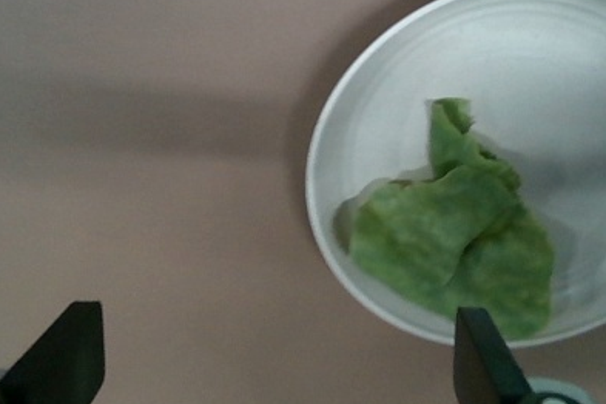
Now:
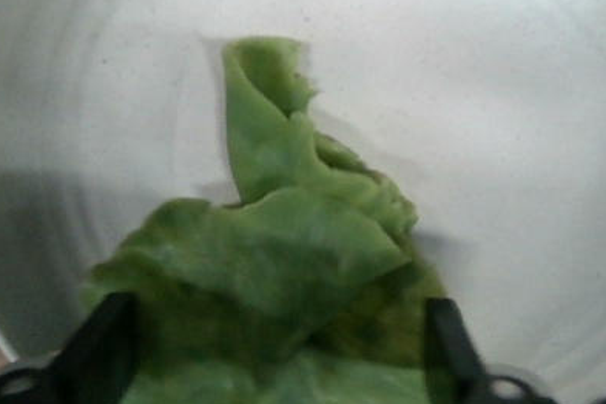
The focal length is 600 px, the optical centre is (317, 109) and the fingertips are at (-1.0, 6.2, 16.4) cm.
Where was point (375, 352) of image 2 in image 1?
[502, 250]
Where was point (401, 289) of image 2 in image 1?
[515, 219]
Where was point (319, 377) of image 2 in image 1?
[475, 264]
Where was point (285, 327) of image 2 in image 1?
[456, 239]
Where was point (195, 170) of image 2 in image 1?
[410, 163]
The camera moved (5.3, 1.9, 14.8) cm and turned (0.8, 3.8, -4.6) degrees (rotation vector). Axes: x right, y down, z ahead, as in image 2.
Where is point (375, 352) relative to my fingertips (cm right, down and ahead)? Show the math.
In image 1: (502, 250)
Lens distortion: small
Corrected for the turn = (502, 250) rotated by (-0.8, -3.8, 4.6) degrees = (448, 269)
Disparity in y = 269 - 352 = -83 px
Pixels from centre = 269 - 109 = 160 px
Depth = (focal length × move down - pixels from centre × move ahead) / disparity = (600 × 1.9 - 160 × 14.8) / (-83) = (1140 - 2368) / (-83) = -1228 / (-83) = 14.8 cm
Right of the camera = (x - centre x) × depth / focal length = (375 - 317) × 14.8 / 600 = 1.4 cm
Down from the camera = (y - centre y) × depth / focal length = (352 - 109) × 14.8 / 600 = 6.0 cm
Offset = (right, down, depth) - fingertips = (1.4, 6.0, 14.8) - (-1.0, 6.2, 16.4) = (2.4, -0.2, -1.6) cm
Between the fingers? maybe
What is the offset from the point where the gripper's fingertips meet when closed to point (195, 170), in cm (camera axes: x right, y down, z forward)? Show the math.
In image 1: (410, 163)
Lens distortion: small
Corrected for the turn = (410, 163) rotated by (-0.8, -3.8, 4.6) degrees = (365, 177)
Disparity in x = 365 - 195 = 170 px
Pixels from centre = 365 - 317 = 48 px
Depth = (focal length × move right - pixels from centre × move ahead) / disparity = (600 × 5.3 - 48 × 14.8) / 170 = (3180 - 710.4) / 170 = 2469.6 / 170 = 14.5 cm
Right of the camera = (x - centre x) × depth / focal length = (195 - 317) × 14.5 / 600 = -2.9 cm
Down from the camera = (y - centre y) × depth / focal length = (170 - 109) × 14.5 / 600 = 1.5 cm
Offset = (right, down, depth) - fingertips = (-2.9, 1.5, 14.5) - (-1.0, 6.2, 16.4) = (-1.9, -4.7, -1.9) cm
Between the fingers? no
